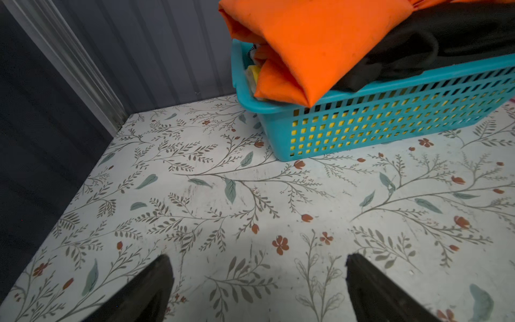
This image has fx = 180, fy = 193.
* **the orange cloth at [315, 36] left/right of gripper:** right
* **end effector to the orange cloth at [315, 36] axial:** 0.09 m
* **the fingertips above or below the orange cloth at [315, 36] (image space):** below
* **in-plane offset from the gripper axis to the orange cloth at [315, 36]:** right: 0.04 m / up: 0.10 m
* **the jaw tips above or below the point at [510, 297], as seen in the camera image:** above
